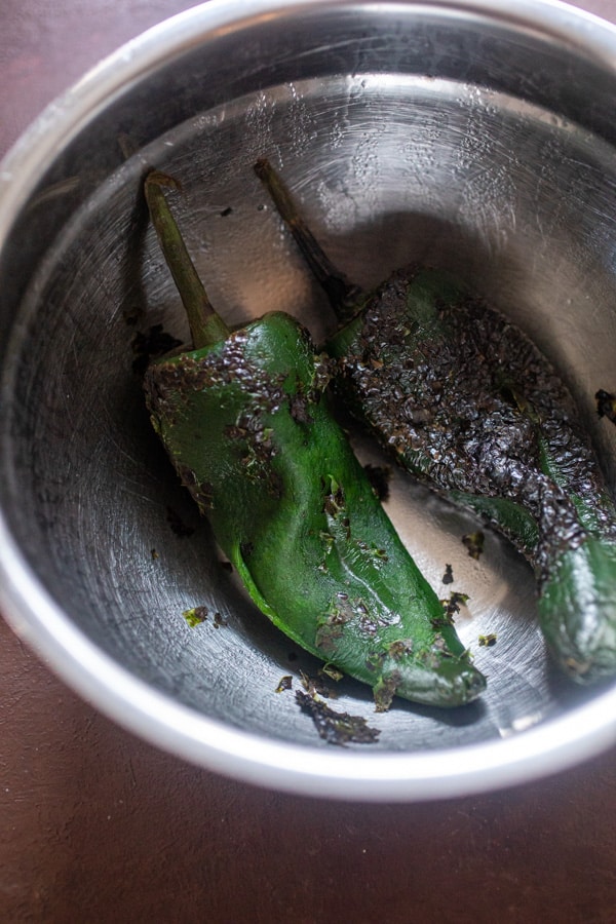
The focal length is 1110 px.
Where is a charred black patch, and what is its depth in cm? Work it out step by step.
Position in the image: (336, 723)
Edges: (296, 699), (374, 742)
Span in the image = sqrt((374 - 296)^2 + (742 - 699)^2) = 89 px
Physical span ≈ 2.2 cm
Depth = focal length * physical span / span in the image = 1110 * 2.2 / 89 = 27.4 cm
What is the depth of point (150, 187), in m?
0.291
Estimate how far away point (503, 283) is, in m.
0.333
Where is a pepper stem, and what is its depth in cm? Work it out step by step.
Position in the image: (183, 265)
Edges: (150, 172), (212, 343)
Span in the image = sqrt((212 - 150)^2 + (343 - 172)^2) = 182 px
Physical span ≈ 4.8 cm
Depth = focal length * physical span / span in the image = 1110 * 4.8 / 182 = 29.3 cm
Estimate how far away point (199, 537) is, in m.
0.319
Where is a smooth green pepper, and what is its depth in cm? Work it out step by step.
Position in the image: (297, 497)
Edges: (145, 185), (424, 702)
Span in the image = sqrt((424 - 145)^2 + (702 - 185)^2) = 587 px
Physical span ≈ 15.5 cm
Depth = focal length * physical span / span in the image = 1110 * 15.5 / 587 = 29.3 cm
